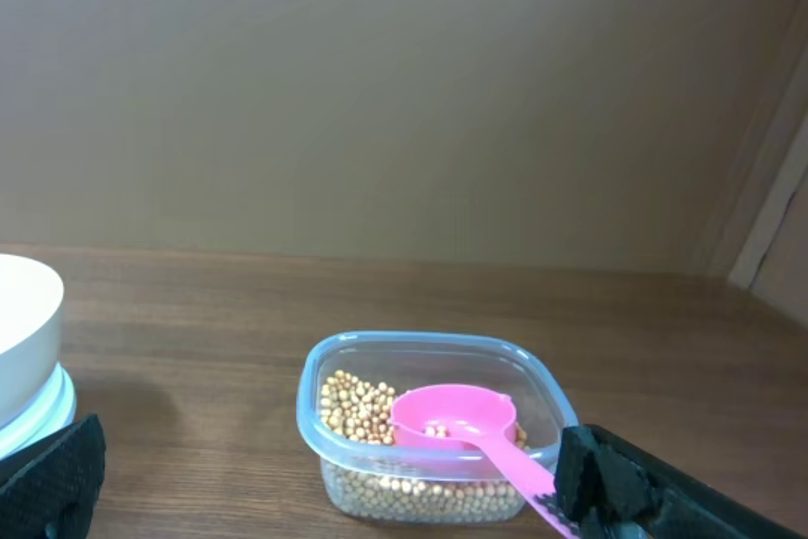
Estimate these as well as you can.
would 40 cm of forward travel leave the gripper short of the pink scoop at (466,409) No
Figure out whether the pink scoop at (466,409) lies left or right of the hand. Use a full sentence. For alignment with the pink scoop at (466,409), the direction of travel is right.
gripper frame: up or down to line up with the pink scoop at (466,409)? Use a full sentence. For pointing at the pink scoop at (466,409), the required vertical shift in gripper coordinates is down.
